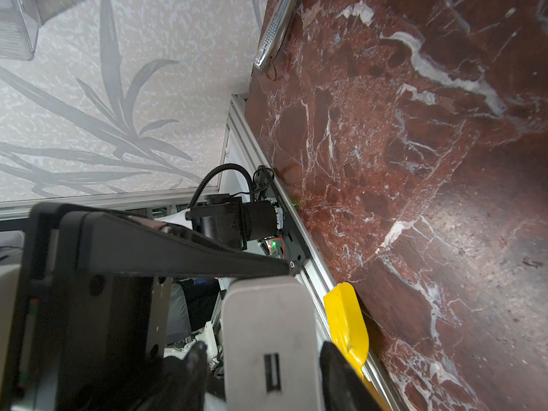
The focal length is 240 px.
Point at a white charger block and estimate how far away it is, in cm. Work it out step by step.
Location: (272, 382)
Endpoints: (223, 356), (318, 349)
Size in pixels = √((318 - 223)² + (356 - 349)²) = 95 px
Real size ≈ 3.1 cm
Distance from the camera = focal length · real size / size in pixels = 240 · 3.1 / 95 = 7.8 cm
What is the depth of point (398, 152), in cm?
22.3
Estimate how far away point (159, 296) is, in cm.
13.7
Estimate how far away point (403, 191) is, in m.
0.222
